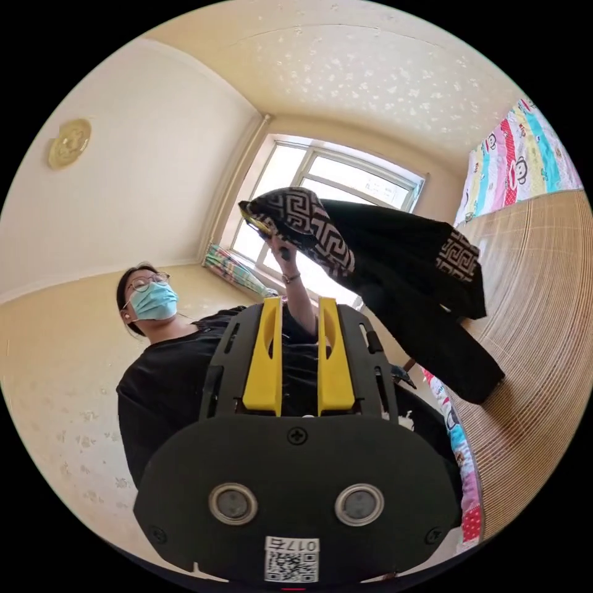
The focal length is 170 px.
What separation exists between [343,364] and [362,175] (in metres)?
2.090

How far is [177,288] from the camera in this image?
1.623m

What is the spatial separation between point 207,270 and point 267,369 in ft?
8.017

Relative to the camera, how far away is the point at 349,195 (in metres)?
1.597

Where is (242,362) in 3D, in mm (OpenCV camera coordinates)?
(-25, 28, 74)

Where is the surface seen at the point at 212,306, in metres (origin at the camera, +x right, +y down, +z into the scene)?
(-0.854, 0.051, 1.629)

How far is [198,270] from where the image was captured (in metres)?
2.050

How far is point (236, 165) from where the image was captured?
168.5 cm

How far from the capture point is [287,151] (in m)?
1.701

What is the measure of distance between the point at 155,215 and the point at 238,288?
4.298ft

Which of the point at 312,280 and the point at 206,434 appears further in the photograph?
the point at 312,280

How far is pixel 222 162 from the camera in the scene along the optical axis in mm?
1620

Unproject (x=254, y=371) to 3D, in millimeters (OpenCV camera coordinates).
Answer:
(-18, 30, 70)

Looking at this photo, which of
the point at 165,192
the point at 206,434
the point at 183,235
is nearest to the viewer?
the point at 206,434

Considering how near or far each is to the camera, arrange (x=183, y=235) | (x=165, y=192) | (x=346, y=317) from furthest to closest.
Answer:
(x=183, y=235), (x=165, y=192), (x=346, y=317)

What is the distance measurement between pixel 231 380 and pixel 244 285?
196.8cm

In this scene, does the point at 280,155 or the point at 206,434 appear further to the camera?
the point at 280,155

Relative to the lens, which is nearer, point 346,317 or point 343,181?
point 346,317

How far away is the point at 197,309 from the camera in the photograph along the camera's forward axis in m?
1.516

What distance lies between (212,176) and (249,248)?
3.518 ft

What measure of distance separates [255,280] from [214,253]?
2.415ft

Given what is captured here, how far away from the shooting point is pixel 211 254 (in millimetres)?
2059

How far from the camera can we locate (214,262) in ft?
6.737
